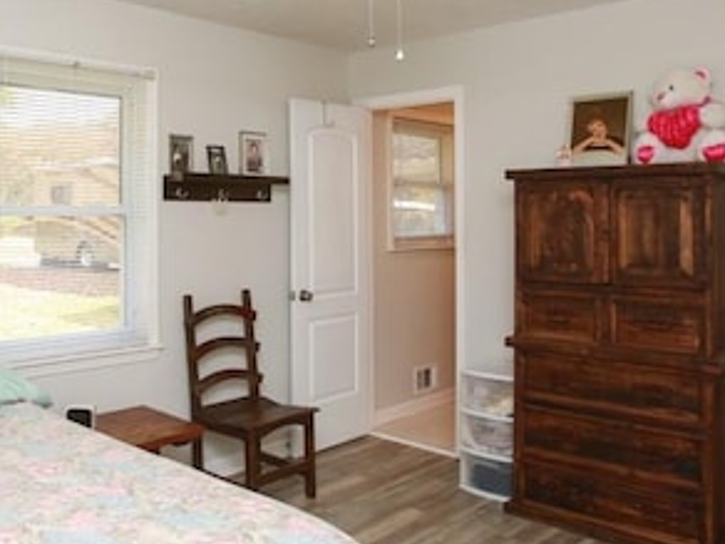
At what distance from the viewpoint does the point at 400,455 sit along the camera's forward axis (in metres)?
4.64

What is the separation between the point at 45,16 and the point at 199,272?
152 cm

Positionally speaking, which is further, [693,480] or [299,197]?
[299,197]

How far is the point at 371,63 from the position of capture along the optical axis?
476cm

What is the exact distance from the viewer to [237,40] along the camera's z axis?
13.3 feet

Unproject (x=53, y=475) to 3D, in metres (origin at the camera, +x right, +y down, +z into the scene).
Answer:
(-0.89, 0.58, 2.09)

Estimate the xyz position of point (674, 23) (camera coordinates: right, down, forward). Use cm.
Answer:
(143, -118, 373)

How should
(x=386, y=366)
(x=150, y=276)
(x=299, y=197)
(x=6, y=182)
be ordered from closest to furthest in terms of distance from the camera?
(x=6, y=182)
(x=150, y=276)
(x=299, y=197)
(x=386, y=366)

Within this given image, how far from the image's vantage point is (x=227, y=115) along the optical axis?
404 centimetres

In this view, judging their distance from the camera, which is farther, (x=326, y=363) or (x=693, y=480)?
(x=326, y=363)

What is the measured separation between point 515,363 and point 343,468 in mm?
1207

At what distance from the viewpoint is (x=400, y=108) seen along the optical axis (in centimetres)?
494

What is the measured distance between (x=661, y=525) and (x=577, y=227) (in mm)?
1268

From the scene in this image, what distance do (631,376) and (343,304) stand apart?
1.73m

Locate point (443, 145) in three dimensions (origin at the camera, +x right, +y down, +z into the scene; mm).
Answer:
(582, -980, 5848)

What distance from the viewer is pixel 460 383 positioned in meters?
4.29

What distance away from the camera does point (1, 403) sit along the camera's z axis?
2.72 metres

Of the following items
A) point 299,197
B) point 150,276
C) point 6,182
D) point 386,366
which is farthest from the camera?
point 386,366

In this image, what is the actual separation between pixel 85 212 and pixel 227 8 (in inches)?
49.4

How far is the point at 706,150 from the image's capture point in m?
3.54

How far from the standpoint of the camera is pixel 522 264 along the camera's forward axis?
373 cm

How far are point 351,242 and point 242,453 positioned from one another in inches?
55.8
